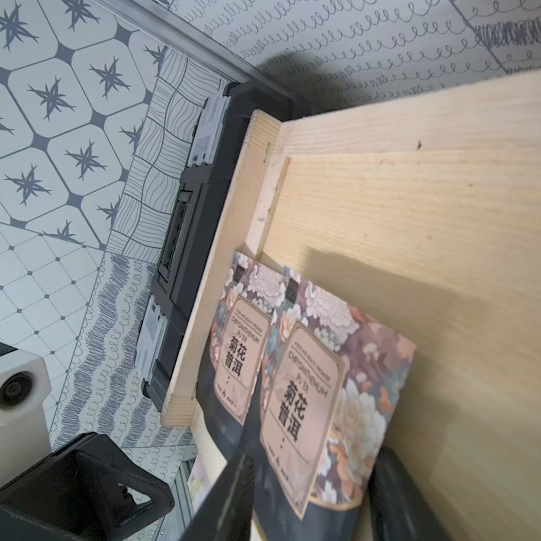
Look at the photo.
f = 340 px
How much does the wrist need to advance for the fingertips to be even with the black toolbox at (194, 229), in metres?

About 0.329 metres.

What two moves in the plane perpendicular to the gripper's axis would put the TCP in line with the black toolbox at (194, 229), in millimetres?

Left 140 millimetres / down 51 millimetres.

